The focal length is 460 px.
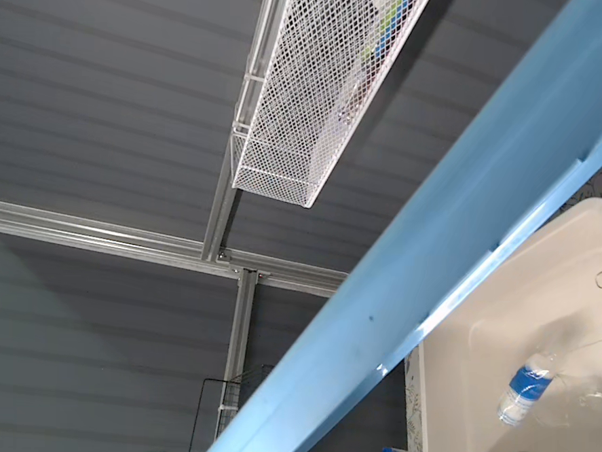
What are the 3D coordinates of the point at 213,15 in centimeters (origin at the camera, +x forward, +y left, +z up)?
(53.2, 9.8, 22.7)

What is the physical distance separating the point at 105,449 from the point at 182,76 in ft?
1.99

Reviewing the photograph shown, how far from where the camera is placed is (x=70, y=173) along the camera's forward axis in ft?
2.68

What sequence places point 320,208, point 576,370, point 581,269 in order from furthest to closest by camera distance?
point 320,208 → point 576,370 → point 581,269

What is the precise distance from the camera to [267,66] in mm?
542

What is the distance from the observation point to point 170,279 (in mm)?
977

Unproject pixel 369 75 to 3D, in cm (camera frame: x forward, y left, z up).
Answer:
(43.1, -6.7, 13.5)

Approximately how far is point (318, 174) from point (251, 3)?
0.20 m

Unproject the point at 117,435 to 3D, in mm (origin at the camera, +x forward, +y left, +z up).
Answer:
(835, 316, -341)

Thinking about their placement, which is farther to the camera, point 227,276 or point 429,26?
point 227,276

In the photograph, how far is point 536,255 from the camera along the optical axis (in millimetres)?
443

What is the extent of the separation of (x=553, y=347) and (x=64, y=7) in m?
0.72

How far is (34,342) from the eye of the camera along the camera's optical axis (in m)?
0.86

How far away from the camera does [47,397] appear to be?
0.83 m

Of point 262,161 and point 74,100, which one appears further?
point 74,100

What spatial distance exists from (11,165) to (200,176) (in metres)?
0.32

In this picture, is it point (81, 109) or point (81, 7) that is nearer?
point (81, 7)

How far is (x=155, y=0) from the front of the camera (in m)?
0.52

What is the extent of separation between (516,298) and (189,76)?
1.609 ft

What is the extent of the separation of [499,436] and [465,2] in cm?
49.2

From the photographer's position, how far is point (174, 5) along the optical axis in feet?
1.73

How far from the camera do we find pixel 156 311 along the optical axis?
941 millimetres

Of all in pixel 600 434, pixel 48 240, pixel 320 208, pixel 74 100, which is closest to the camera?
pixel 600 434
